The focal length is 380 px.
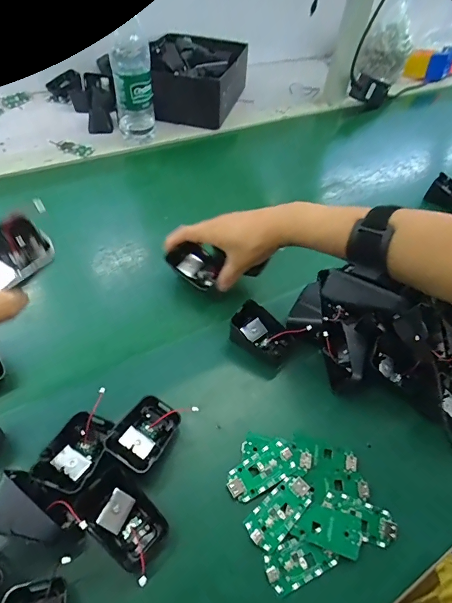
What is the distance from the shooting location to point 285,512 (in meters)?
0.329

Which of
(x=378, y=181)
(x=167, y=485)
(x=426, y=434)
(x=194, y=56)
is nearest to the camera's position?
(x=167, y=485)

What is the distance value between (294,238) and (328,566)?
0.291m

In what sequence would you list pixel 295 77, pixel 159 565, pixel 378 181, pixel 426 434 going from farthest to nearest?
pixel 295 77
pixel 378 181
pixel 426 434
pixel 159 565

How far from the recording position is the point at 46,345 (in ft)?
1.503

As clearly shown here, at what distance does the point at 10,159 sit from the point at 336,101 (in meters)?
0.692

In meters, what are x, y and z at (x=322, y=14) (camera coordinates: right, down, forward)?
(0.210, -0.625, 0.828)

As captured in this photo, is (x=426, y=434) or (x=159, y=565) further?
(x=426, y=434)

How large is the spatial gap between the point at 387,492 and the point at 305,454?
0.259ft

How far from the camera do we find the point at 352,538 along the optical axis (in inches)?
12.57

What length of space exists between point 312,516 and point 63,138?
0.694 meters

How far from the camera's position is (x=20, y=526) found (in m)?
0.277

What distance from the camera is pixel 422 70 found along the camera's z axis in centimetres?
106.3

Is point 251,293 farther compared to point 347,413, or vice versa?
point 251,293

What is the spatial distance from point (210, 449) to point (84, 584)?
139 millimetres

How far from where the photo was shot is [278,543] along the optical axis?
1.037ft

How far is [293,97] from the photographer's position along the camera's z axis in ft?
3.114

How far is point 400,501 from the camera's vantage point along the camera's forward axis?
341 mm

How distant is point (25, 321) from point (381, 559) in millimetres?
437

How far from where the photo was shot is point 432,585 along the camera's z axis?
44.0 centimetres

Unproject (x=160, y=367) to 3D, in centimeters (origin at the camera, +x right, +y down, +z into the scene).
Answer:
(-8.5, 8.5, 48.8)

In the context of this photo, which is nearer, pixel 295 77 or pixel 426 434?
pixel 426 434

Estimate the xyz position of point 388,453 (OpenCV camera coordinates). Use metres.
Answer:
(0.158, 0.147, 0.369)
